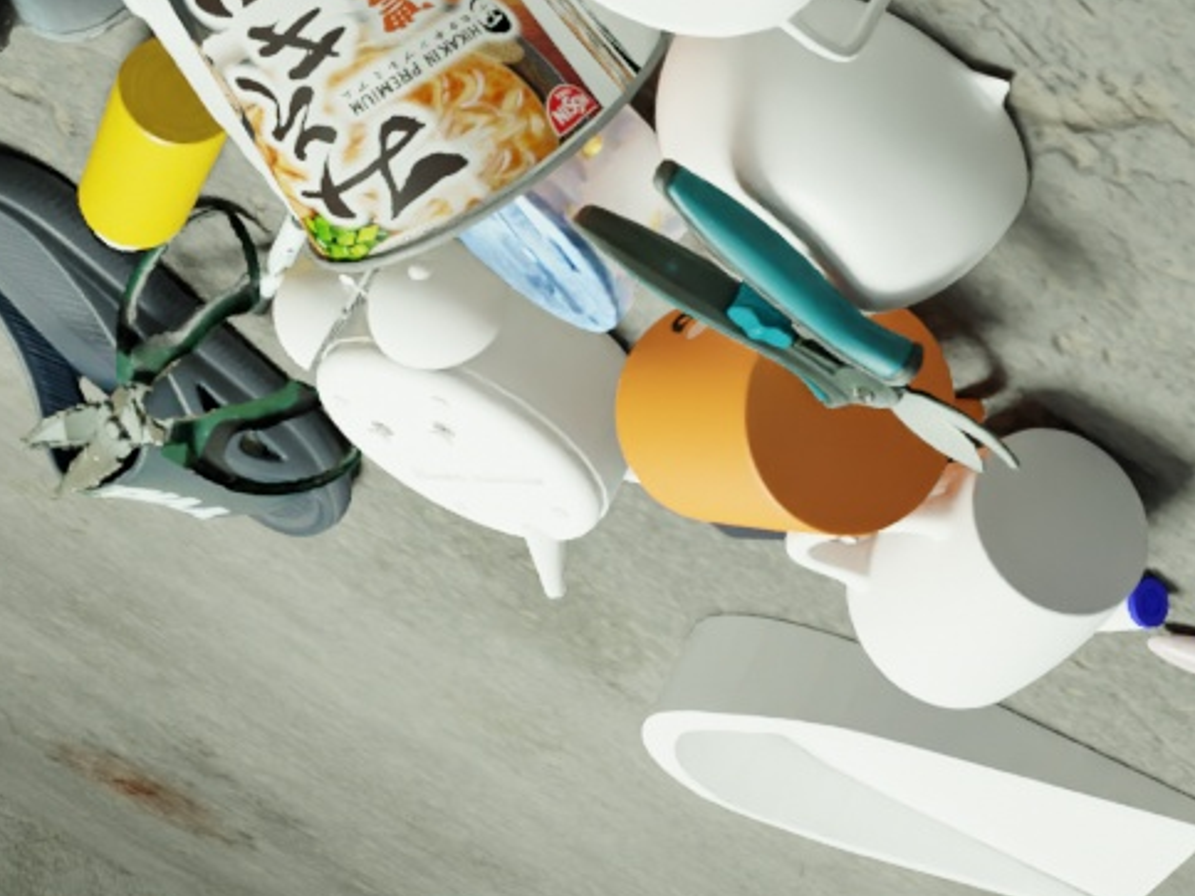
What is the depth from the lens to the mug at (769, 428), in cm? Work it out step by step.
Opposite edges: (615, 416), (981, 416)
Physical size parallel to the image plane ≈ 12.2 cm
Size in pixels = 981 - 615 = 366 px
Focal length ≈ 2270 px
Distance = focal length · physical size / size in pixels = 2270 · 12.2 / 366 = 75.7 cm
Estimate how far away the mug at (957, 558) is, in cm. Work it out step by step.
Opposite edges: (854, 636), (1142, 501)
Physical size parallel to the image plane ≈ 11.0 cm
Size in pixels = √((1142 - 854)² + (636 - 501)²) = 318 px
Distance = focal length · physical size / size in pixels = 2270 · 11.0 / 318 = 78.5 cm
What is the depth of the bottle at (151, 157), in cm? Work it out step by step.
Opposite edges: (169, 54), (102, 242)
Physical size parallel to the image plane ≈ 7.6 cm
Size in pixels = √((169 - 102)² + (242 - 54)²) = 200 px
Distance = focal length · physical size / size in pixels = 2270 · 7.6 / 200 = 86.3 cm
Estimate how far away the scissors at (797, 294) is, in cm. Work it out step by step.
Opposite edges: (658, 189), (1015, 458)
Physical size parallel to the image plane ≈ 13.0 cm
Size in pixels = √((1015 - 658)² + (458 - 189)²) = 447 px
Distance = focal length · physical size / size in pixels = 2270 · 13.0 / 447 = 66.0 cm
